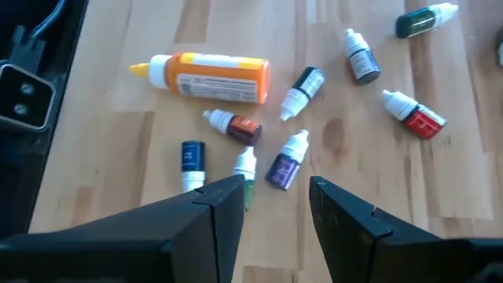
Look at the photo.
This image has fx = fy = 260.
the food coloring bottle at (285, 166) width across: 1.6cm
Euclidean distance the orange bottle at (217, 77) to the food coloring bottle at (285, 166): 8.4cm
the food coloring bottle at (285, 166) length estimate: 5.0cm
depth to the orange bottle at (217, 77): 19.4cm
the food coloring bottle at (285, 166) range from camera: 18.6cm
